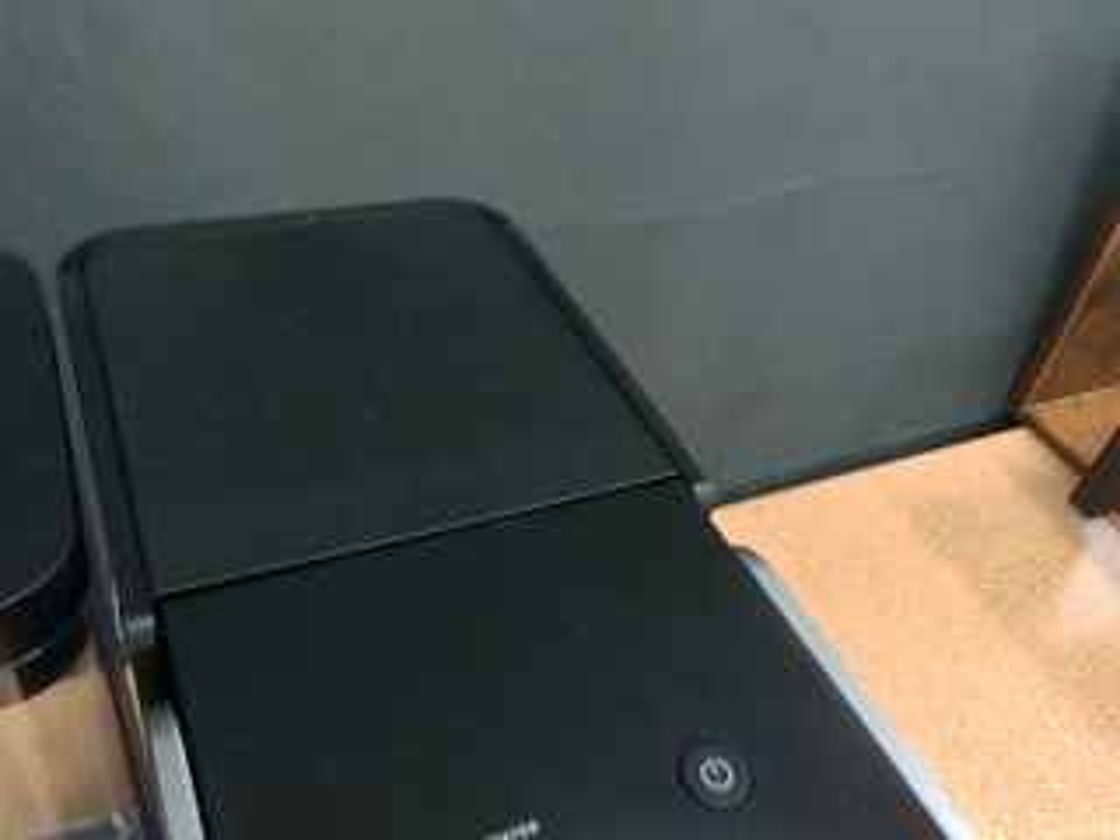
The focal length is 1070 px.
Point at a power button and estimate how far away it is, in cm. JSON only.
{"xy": [712, 771], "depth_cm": 17.7}
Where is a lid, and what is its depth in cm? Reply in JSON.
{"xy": [43, 572], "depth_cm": 19.1}
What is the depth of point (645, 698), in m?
0.187
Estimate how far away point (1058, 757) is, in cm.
56.4
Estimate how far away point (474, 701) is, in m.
0.182
